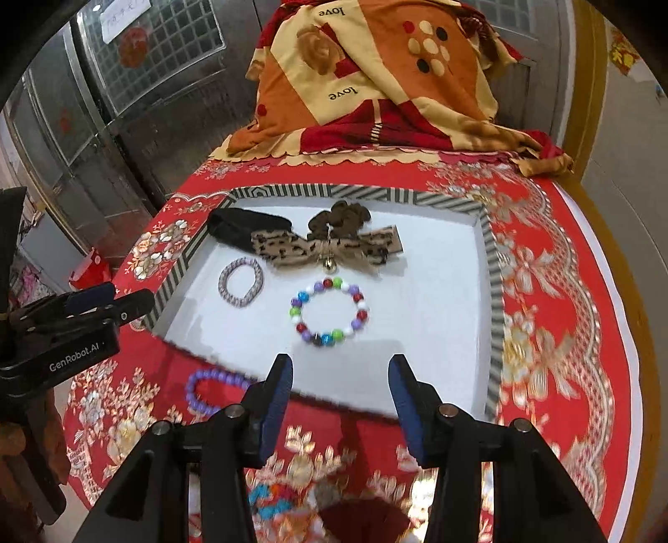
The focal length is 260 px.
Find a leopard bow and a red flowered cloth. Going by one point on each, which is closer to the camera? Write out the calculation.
Leopard bow: pixel (282, 247), depth ≈ 25.5 cm
Red flowered cloth: pixel (344, 459), depth ≈ 16.5 cm
Depths: 16.5 < 25.5
Closer: red flowered cloth
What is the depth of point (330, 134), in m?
0.41
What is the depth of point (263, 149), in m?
0.45
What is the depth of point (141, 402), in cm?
20.7
